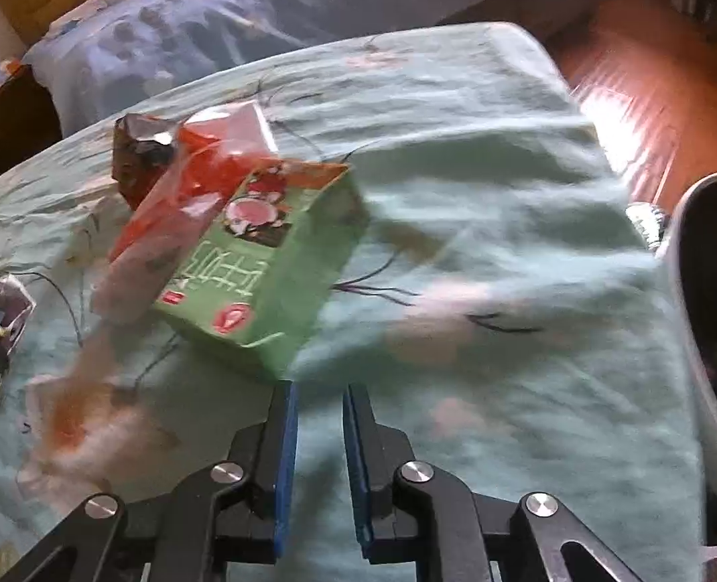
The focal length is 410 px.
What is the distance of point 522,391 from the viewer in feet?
0.411

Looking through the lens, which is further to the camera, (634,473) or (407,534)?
(634,473)

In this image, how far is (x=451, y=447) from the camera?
0.399ft

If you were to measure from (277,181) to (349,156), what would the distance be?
6.0 cm

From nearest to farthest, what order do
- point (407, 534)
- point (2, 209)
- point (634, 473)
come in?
point (407, 534)
point (634, 473)
point (2, 209)

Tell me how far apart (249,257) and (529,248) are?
0.350 ft

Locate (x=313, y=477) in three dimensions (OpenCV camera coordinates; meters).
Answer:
(-0.014, 0.061, 0.125)

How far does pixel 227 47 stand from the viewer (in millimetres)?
436

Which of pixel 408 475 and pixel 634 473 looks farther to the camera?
pixel 634 473

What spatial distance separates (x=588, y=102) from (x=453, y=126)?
102.6 cm

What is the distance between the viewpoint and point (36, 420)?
16.0cm

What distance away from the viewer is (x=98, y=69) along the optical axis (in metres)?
0.386

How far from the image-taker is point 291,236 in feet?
0.460

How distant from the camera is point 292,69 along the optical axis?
28.8 centimetres

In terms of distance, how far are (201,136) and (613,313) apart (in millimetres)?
185

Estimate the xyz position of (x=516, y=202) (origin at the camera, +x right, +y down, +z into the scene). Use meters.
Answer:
(0.069, -0.038, 0.168)

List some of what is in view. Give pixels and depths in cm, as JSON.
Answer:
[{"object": "bedspread", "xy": [472, 148], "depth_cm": 18.7}]

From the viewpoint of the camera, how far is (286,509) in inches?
3.10
